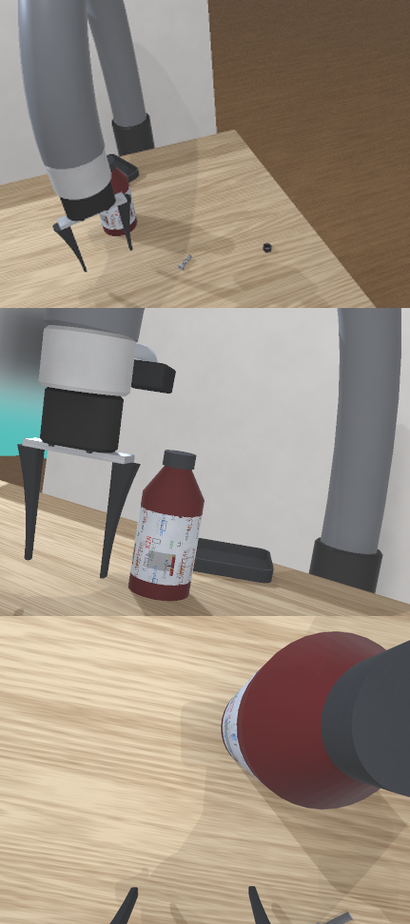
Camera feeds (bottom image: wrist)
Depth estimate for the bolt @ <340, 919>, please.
It's about 0.197 metres away.

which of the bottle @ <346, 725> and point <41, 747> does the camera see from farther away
Point <41, 747>, it's more distant.

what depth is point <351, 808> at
Looks like 0.191 metres.

